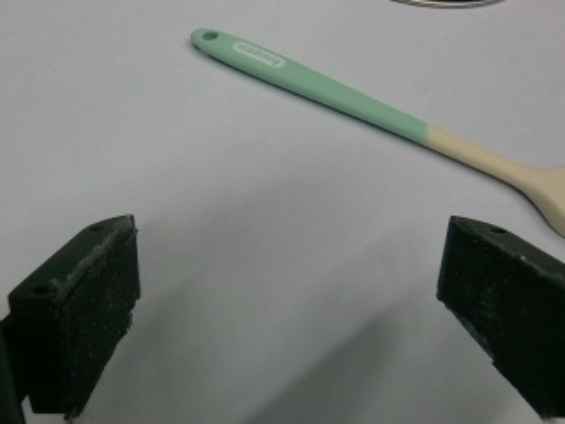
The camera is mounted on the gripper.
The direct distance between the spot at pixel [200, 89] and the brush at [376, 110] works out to 7.5 centimeters.
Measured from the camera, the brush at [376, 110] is 16.1 centimeters away.
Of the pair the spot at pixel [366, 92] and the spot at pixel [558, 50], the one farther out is the spot at pixel [558, 50].
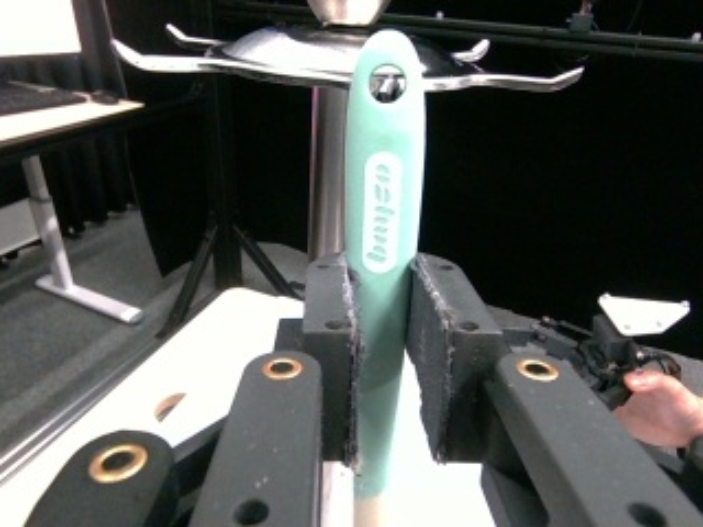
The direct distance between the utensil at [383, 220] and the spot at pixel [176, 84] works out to 179.4 centimeters.
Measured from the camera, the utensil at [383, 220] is 9.1 centimeters away.
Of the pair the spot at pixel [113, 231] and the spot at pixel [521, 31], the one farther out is the spot at pixel [113, 231].
